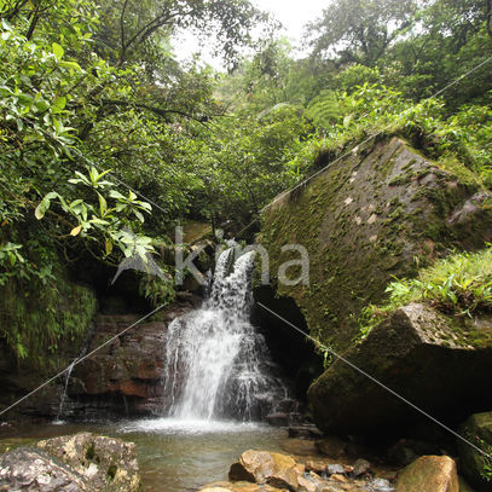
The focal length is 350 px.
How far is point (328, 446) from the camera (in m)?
3.873
